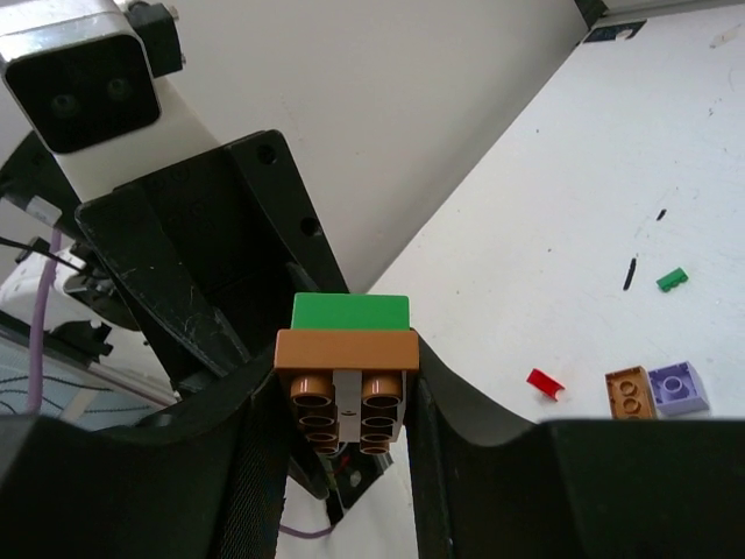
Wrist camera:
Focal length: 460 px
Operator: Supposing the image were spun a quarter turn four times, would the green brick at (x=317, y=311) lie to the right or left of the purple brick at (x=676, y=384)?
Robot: Left.
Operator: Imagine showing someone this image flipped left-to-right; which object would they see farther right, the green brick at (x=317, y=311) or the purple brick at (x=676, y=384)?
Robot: The green brick.
